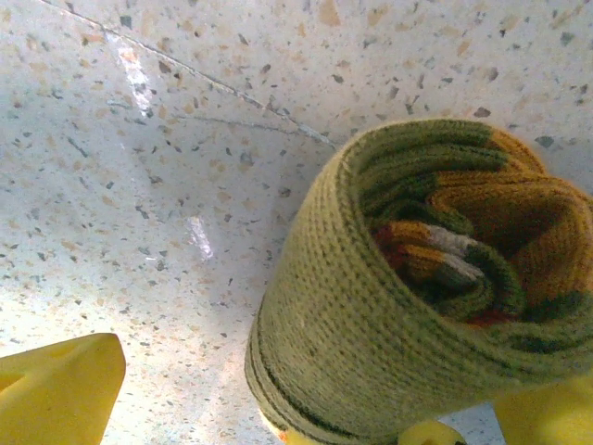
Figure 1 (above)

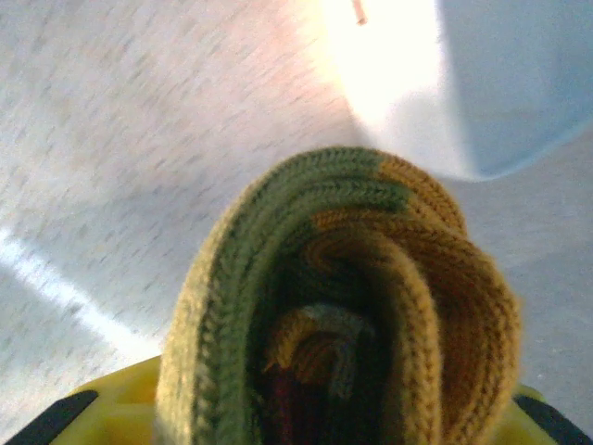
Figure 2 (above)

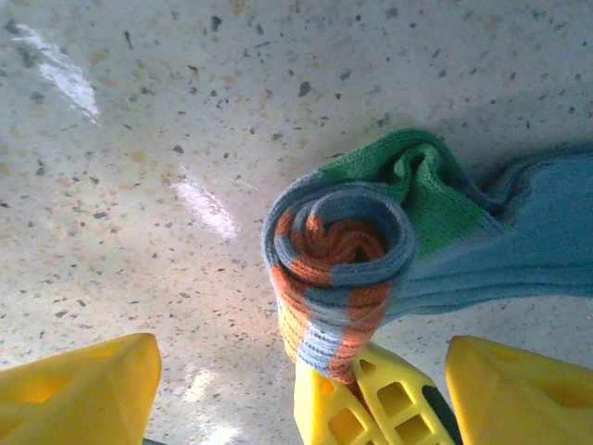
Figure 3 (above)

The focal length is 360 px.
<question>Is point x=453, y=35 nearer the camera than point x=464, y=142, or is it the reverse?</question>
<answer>point x=453, y=35</answer>
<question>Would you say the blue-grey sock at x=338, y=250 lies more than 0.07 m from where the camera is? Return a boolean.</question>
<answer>True</answer>
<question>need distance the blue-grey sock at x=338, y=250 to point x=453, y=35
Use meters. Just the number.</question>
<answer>0.066</answer>
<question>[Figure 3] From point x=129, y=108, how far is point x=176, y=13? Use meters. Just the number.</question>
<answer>0.027</answer>
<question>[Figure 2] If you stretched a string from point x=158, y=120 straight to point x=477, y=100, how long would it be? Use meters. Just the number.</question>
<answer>0.166</answer>
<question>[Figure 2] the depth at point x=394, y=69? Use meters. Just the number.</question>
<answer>0.168</answer>
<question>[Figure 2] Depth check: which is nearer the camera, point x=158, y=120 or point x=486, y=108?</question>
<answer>point x=486, y=108</answer>
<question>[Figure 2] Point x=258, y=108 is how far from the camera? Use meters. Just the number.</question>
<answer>0.224</answer>
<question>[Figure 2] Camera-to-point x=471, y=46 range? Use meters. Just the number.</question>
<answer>0.146</answer>
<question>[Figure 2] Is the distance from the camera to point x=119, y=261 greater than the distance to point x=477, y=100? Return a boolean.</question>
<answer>True</answer>
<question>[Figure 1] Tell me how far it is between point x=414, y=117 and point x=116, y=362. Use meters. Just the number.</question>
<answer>0.097</answer>
